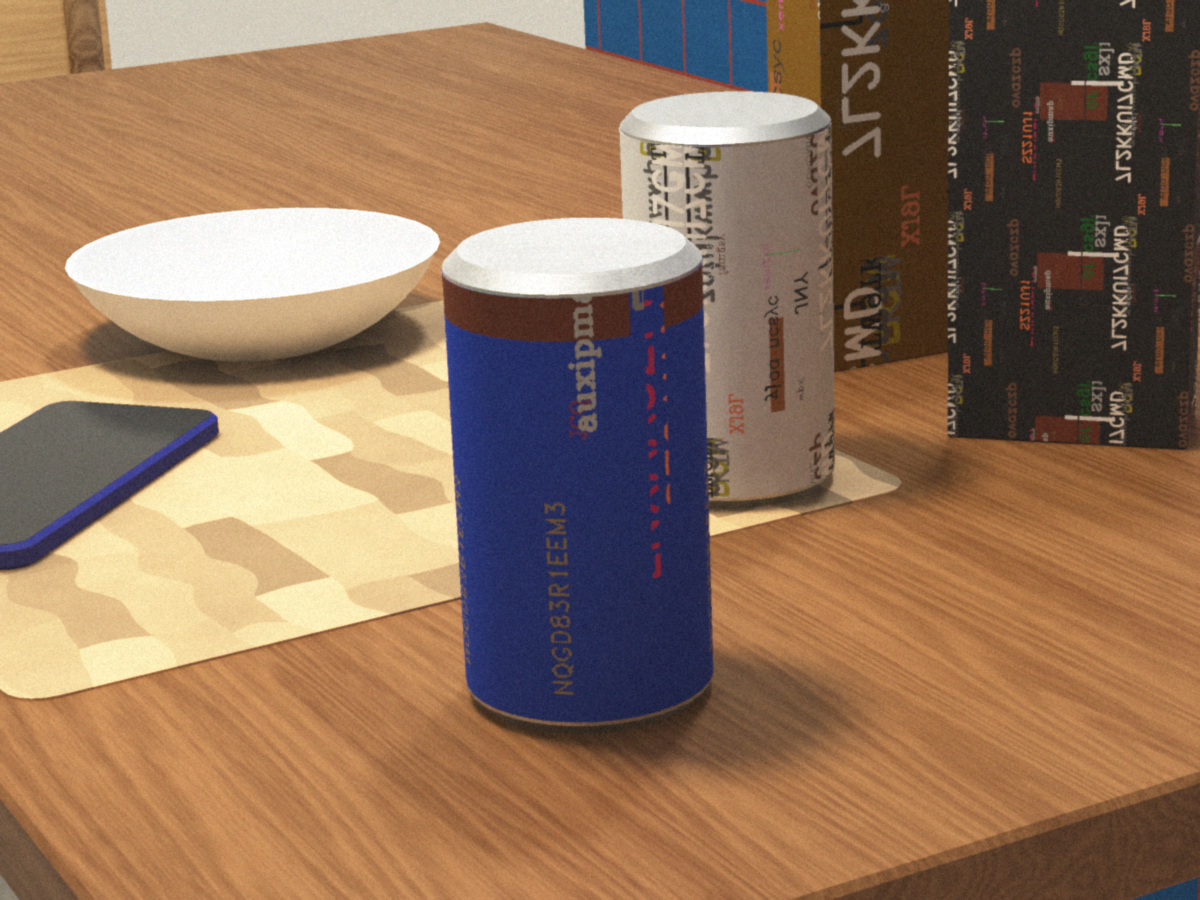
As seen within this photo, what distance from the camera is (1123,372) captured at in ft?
2.827

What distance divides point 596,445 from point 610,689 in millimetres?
65

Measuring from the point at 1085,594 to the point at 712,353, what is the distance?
0.456 ft

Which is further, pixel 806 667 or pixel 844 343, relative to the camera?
pixel 844 343

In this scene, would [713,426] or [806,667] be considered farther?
[713,426]

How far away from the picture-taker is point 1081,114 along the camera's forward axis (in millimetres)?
839

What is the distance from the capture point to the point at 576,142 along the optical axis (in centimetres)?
137.5

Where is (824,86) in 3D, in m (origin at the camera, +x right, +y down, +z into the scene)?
(0.080, -0.129, 0.928)

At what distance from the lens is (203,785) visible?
651 millimetres

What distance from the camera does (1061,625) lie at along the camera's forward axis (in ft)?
2.385

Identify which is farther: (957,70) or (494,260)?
(957,70)

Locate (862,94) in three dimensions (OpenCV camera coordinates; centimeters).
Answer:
(9.4, -12.7, 93.5)

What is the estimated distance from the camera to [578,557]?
651 millimetres

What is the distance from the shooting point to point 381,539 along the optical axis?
811 mm

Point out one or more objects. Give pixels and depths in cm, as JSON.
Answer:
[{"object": "phone", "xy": [84, 467], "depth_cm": 86.4}, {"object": "can", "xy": [580, 471], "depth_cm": 64.4}]

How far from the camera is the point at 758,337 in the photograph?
80.4cm

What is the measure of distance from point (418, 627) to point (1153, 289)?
275 millimetres

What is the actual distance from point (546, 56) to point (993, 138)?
2.647 feet
